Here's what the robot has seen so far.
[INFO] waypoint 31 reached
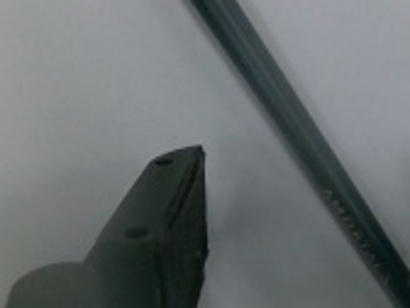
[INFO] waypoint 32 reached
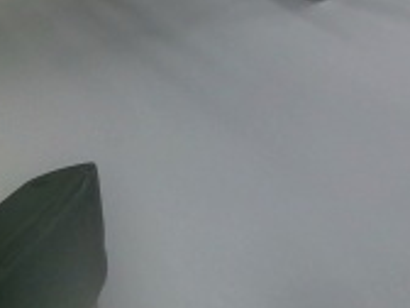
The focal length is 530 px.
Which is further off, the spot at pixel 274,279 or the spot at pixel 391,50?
The spot at pixel 391,50, it's more distant.
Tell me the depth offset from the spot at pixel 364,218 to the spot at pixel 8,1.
Roughly 19.5 cm farther from the camera.
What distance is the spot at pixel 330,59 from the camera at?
28.8 cm, roughly.
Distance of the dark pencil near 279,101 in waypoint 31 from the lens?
The depth is 11.2 cm.
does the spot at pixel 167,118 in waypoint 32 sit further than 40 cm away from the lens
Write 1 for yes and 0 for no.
0
